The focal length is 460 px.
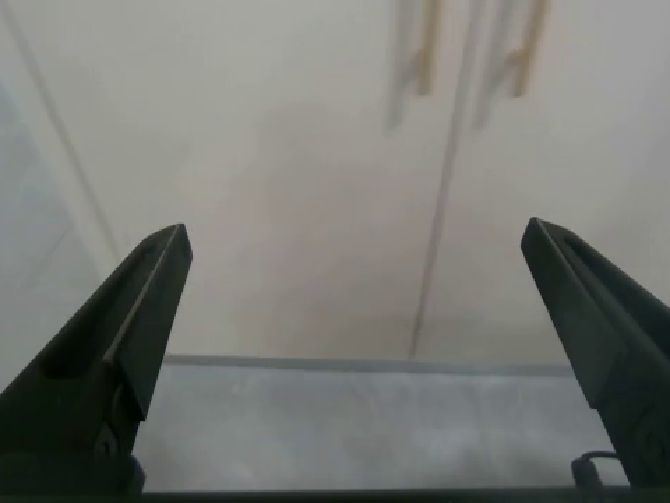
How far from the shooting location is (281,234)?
523mm

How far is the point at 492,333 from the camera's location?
64.0 cm

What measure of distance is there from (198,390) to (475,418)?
0.457 metres

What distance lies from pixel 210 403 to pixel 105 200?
0.395 meters

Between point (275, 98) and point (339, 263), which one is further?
point (339, 263)

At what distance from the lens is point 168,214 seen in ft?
1.665

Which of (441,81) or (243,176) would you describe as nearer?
(441,81)

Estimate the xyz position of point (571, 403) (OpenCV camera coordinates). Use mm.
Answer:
(390, 251, 757)

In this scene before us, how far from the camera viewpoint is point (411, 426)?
0.724m

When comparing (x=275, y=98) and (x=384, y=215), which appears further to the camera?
(x=384, y=215)

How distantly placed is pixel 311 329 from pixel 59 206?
347mm

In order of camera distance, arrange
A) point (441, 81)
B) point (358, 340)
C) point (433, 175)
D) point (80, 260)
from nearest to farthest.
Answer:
1. point (441, 81)
2. point (433, 175)
3. point (80, 260)
4. point (358, 340)

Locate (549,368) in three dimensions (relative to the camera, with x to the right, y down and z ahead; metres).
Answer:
(0.364, 0.200, 0.783)

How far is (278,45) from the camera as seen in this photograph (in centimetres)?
38.0

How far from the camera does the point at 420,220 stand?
1.653 feet

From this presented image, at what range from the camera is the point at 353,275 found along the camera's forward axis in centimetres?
56.8

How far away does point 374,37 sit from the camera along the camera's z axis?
374 mm

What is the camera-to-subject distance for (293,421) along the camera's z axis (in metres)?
0.727

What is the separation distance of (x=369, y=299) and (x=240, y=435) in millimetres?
315

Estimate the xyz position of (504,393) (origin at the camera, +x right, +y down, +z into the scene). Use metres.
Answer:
(0.284, 0.240, 0.771)

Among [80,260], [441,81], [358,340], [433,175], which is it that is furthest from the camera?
[358,340]

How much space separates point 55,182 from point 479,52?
0.443 metres

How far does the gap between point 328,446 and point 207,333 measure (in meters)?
0.257
